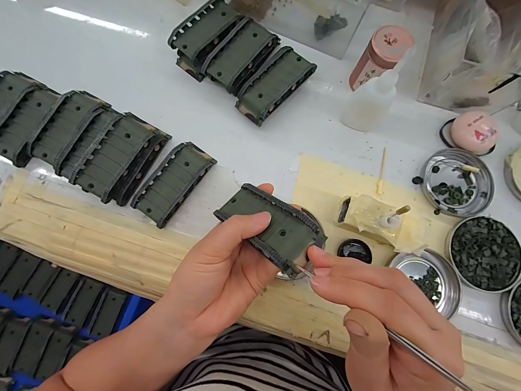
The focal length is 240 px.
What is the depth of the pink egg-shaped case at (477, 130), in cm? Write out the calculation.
Edge pixels: (450, 132), (498, 132)
Physical span ~ 5.7 cm
Span in pixels = 498 - 450 = 48 px
Depth = focal length * physical span / span in pixels = 240 * 5.7 / 48 = 28.5 cm
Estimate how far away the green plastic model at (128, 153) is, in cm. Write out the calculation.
Edge pixels: (146, 122), (97, 196)
Physical span ~ 9.9 cm
Span in pixels = sqrt((146 - 97)**2 + (196 - 122)**2) = 89 px
Depth = focal length * physical span / span in pixels = 240 * 9.9 / 89 = 26.7 cm
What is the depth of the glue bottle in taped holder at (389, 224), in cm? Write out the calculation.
Edge pixels: (338, 216), (428, 239)
Physical span ~ 9.5 cm
Span in pixels = sqrt((428 - 338)**2 + (239 - 216)**2) = 93 px
Depth = focal length * physical span / span in pixels = 240 * 9.5 / 93 = 24.5 cm
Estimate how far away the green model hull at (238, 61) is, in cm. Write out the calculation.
Edge pixels: (265, 28), (217, 82)
Physical span ~ 8.8 cm
Span in pixels = sqrt((265 - 217)**2 + (82 - 28)**2) = 72 px
Depth = focal length * physical span / span in pixels = 240 * 8.8 / 72 = 29.3 cm
